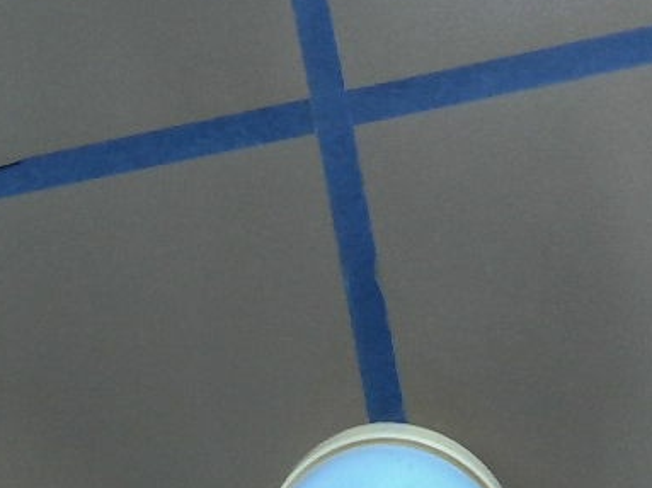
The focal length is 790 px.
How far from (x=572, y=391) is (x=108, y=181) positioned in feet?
0.457

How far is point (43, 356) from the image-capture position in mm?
223

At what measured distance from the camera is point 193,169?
22.1 centimetres

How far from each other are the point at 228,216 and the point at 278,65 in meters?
0.045

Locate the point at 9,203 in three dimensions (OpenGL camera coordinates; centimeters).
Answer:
(-9.1, 1.2, -22.7)

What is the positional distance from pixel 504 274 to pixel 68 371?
4.85 inches

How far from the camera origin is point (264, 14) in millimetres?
221

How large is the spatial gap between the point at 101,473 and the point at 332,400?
67 mm

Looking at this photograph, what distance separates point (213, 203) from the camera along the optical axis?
0.720 feet

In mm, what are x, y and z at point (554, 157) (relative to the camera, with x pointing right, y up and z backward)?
(61, 23, -208)

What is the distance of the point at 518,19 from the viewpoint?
0.212m

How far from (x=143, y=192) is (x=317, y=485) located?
0.095m

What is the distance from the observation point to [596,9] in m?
0.209

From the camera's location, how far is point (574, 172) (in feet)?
0.681

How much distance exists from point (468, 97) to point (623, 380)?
0.277 feet

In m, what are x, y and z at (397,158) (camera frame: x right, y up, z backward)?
(0.020, 0.023, -0.214)

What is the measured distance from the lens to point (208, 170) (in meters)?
0.220

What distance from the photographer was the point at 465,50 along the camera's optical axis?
21.3cm
